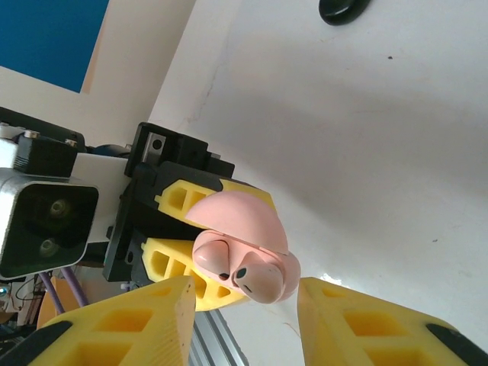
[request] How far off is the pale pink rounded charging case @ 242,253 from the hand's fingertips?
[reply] 1.8 cm
